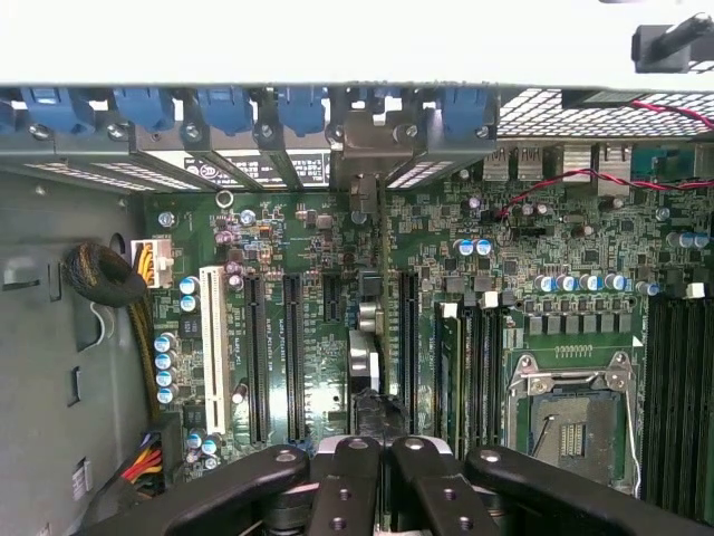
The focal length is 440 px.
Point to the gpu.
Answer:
[382,290]

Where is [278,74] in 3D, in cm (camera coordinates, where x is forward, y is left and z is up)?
(8.0, 1.4, 3.7)

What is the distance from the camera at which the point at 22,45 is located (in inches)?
3.03

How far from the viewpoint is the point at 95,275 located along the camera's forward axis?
0.166 metres

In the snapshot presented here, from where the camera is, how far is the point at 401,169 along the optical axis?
0.158m

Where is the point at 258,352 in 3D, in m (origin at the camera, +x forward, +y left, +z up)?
(0.233, 0.052, -0.042)

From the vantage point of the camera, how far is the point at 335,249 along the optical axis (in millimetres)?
234

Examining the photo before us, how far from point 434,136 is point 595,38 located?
0.154ft

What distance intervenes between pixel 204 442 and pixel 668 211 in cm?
28.4

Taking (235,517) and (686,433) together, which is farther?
(686,433)

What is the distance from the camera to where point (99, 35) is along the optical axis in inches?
3.04

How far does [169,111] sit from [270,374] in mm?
156

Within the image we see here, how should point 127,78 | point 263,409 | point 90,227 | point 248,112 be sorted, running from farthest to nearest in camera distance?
point 263,409, point 90,227, point 248,112, point 127,78

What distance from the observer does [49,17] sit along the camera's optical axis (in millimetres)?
76

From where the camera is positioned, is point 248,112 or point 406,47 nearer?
point 406,47

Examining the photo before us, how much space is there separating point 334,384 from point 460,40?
0.192 meters

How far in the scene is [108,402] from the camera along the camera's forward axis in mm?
197

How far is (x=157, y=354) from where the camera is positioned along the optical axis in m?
0.226
